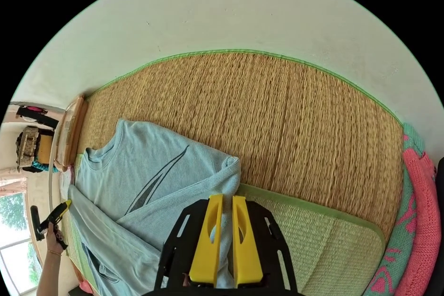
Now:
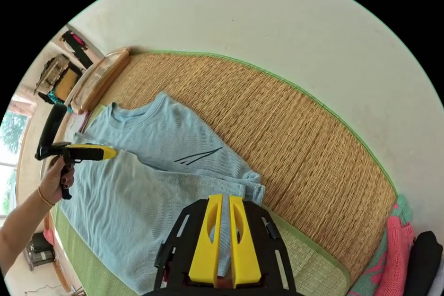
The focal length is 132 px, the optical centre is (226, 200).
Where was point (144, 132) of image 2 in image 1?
[119, 163]
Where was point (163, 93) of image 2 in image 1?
[121, 119]
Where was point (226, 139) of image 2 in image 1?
[191, 134]
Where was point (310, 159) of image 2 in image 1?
[291, 117]
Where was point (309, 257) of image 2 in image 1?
[331, 227]
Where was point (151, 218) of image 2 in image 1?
[152, 241]
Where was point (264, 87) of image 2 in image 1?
[211, 67]
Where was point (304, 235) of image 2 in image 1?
[317, 205]
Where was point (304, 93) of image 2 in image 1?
[255, 53]
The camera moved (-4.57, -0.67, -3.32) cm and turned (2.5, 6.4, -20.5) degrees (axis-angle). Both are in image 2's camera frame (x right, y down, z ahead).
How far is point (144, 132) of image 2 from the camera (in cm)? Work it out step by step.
Same point in image 1: (119, 163)
Lens distortion: too large to triangulate
Depth: about 28.7 cm
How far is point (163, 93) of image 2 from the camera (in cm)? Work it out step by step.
Same point in image 1: (121, 119)
Lens distortion: too large to triangulate
Depth: about 25.9 cm
